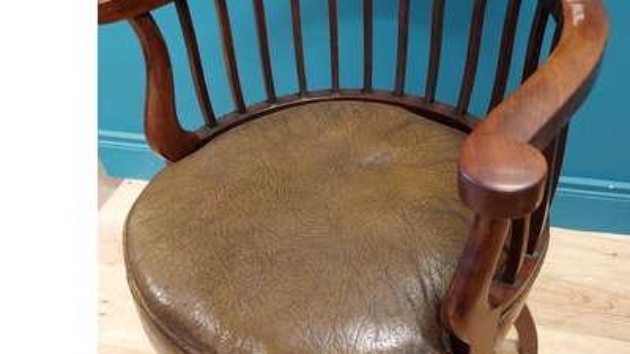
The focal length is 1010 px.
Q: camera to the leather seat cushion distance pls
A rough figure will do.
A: 4 ft
